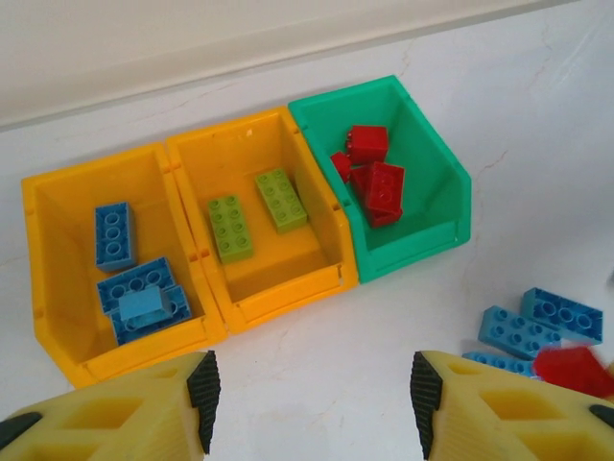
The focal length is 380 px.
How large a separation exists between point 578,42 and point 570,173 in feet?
0.81

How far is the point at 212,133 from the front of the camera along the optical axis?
1.136 feet

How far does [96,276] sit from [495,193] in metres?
0.43

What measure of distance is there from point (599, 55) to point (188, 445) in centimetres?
70.2

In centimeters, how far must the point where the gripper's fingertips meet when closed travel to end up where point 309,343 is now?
25.7

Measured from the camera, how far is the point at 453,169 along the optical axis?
13.44 inches

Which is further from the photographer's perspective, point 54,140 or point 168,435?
point 54,140

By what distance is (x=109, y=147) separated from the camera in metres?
0.43

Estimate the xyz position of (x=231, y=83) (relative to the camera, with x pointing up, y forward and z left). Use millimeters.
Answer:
(188, 481, 97)

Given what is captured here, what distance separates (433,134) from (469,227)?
9.4 centimetres

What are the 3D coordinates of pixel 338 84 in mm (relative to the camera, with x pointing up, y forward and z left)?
(188, 488, -40)

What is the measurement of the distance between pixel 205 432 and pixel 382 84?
36.7cm

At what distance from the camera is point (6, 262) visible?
1.187 feet

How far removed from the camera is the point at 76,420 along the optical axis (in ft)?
0.20

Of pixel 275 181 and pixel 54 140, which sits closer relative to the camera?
pixel 275 181

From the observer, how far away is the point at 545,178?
43.6 cm

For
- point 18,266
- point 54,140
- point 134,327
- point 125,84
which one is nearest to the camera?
point 134,327

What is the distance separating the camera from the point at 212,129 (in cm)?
34.7

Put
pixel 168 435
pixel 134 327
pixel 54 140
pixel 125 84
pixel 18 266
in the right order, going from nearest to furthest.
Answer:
pixel 168 435 → pixel 134 327 → pixel 18 266 → pixel 54 140 → pixel 125 84

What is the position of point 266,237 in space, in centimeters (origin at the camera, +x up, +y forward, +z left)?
(-0.8, 38.3, 4.2)

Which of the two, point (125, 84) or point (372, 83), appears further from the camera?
point (125, 84)

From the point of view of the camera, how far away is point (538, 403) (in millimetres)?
67

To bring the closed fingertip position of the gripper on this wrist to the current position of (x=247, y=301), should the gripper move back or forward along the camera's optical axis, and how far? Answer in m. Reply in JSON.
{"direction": "forward", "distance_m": 0.216}

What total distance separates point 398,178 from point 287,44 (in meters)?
0.27

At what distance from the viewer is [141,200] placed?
381 mm

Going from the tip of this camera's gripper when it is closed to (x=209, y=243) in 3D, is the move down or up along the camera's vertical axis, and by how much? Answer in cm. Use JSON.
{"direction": "up", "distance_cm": 2.4}

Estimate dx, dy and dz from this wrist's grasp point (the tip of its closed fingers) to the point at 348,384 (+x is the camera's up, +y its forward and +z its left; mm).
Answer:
(-100, 234, -34)
